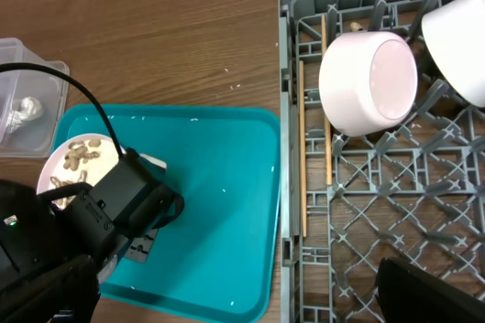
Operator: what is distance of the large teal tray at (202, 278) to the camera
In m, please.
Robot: 0.422
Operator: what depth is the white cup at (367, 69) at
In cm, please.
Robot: 28.5
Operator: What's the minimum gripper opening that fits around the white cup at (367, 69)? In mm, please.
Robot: 107
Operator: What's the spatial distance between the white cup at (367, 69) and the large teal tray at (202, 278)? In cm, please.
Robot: 33.9
